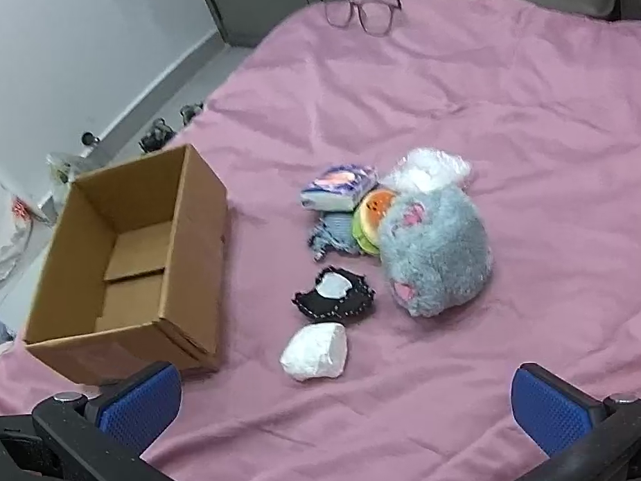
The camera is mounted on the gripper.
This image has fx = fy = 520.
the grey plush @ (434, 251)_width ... 7.8 cm
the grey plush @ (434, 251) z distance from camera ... 34.9 cm
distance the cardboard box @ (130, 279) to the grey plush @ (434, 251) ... 33.0 cm
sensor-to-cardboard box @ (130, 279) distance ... 51.0 cm
